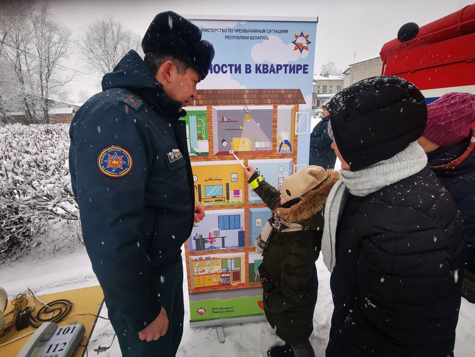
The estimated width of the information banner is 74 centimeters.
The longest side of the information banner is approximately 194 centimeters.
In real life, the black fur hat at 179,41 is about 29 centimeters long.
